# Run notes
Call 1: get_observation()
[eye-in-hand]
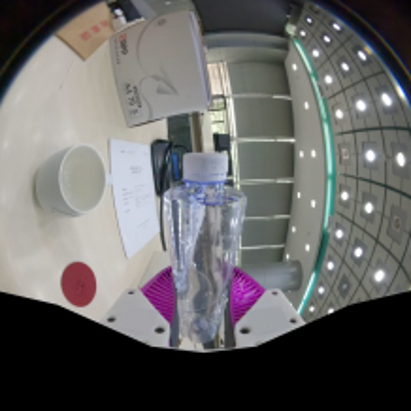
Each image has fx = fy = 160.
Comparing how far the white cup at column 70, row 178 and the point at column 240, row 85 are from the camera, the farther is the point at column 240, row 85.
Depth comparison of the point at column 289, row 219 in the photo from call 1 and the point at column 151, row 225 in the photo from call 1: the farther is the point at column 289, row 219 in the photo from call 1.
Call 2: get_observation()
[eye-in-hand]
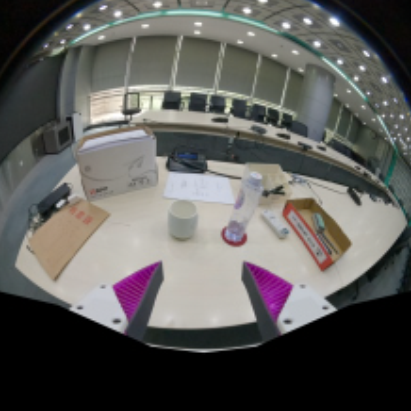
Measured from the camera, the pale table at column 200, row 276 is 0.42 m away.
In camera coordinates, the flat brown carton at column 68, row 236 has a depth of 0.41 m.
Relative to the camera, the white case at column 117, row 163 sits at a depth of 0.53 m.
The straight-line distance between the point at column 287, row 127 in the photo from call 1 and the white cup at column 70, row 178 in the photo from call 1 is 5.45 m.
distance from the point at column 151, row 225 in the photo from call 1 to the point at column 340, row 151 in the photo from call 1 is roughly 3.22 m
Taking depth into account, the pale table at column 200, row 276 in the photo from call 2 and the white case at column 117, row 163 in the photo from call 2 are 0.48 m apart.
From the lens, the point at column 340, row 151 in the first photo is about 2.08 m away.
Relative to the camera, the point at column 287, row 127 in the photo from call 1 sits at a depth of 4.23 m.
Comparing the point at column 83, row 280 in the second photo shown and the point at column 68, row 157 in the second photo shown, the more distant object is the point at column 68, row 157 in the second photo shown.
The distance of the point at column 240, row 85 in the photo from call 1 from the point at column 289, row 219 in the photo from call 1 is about 4.89 m.
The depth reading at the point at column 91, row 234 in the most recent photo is 0.45 m.
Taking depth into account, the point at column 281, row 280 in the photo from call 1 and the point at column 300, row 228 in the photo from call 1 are 1.64 m apart.
